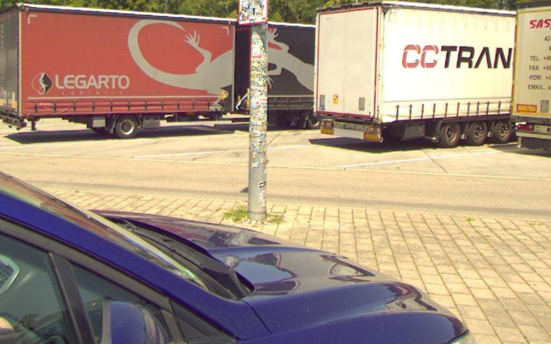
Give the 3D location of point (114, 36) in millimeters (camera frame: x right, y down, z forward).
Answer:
(-5112, -4140, 17876)

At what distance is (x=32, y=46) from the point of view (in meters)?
16.3

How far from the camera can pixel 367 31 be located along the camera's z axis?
16295 mm

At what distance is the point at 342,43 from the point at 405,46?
1710 millimetres

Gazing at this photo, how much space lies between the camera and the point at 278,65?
2240 cm

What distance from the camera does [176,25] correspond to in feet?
63.1

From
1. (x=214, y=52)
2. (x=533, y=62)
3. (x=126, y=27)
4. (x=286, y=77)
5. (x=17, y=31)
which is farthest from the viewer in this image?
(x=286, y=77)

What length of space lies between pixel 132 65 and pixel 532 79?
11.6 meters

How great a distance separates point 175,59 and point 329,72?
534 cm

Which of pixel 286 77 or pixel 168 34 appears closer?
pixel 168 34

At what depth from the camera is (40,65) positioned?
16487 millimetres

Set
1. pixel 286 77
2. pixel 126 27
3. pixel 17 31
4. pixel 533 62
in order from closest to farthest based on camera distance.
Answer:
pixel 17 31 < pixel 533 62 < pixel 126 27 < pixel 286 77

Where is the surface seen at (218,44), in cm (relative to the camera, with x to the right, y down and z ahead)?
(-202, -433, 2043)

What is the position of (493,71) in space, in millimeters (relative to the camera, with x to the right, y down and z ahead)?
(6750, -3090, 19602)

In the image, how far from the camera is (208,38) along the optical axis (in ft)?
66.1

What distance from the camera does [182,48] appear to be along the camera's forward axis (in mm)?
19515

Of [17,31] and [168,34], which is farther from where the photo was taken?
[168,34]

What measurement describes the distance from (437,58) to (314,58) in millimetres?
3479

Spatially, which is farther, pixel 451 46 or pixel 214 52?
pixel 214 52

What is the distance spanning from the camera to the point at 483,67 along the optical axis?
19240 millimetres

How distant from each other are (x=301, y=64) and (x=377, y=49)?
7.02 meters

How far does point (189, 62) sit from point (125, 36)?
251 centimetres

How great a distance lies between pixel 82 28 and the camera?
17.1 meters
